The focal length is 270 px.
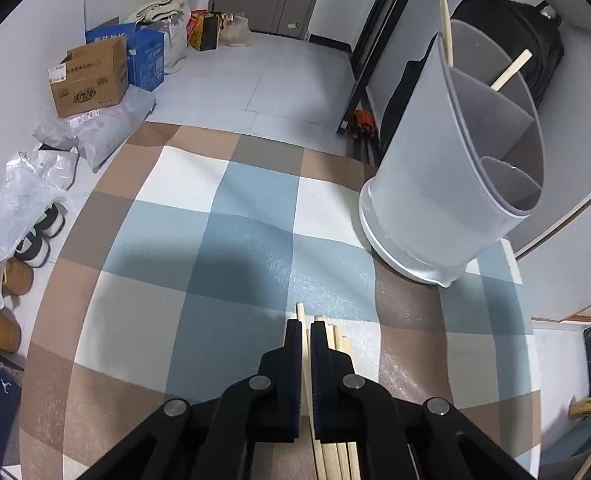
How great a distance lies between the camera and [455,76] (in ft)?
0.365

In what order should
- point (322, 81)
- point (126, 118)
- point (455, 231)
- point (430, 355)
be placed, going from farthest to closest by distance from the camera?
point (322, 81) → point (126, 118) → point (430, 355) → point (455, 231)

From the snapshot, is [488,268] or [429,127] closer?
[429,127]

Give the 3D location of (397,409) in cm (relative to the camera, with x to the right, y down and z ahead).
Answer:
(2.7, 4.5, 5.8)

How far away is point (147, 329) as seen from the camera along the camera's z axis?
13.4cm

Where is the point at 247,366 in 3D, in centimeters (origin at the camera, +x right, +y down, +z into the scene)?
(-2.7, 7.0, 13.8)

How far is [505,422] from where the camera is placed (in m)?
0.137

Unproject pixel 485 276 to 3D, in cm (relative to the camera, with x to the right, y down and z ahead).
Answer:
(19.0, 3.2, 22.1)

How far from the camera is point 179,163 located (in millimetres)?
208

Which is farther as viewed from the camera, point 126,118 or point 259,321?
point 126,118

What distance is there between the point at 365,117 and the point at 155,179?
3.275 feet

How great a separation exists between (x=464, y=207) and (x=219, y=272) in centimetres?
15.1

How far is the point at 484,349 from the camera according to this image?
174 millimetres

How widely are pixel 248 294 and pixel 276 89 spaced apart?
124.4 cm

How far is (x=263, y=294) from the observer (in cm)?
16.4

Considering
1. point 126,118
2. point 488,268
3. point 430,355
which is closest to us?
point 430,355

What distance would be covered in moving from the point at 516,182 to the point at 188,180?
239 millimetres

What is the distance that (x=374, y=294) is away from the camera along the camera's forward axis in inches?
7.17

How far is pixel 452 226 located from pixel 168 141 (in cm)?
24.0

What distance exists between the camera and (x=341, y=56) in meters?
1.737

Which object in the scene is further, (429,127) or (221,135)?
(221,135)

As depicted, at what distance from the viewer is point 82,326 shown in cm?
12.1

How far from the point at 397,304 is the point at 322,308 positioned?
0.058 meters
